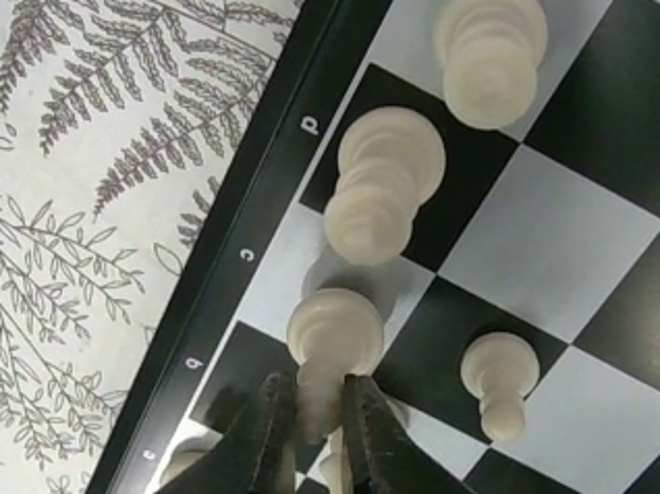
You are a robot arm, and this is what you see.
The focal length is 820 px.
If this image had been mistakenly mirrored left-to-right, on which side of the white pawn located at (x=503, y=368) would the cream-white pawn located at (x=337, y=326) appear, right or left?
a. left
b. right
b. right

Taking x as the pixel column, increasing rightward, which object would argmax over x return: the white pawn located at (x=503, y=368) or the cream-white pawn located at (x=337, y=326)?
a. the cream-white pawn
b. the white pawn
b. the white pawn

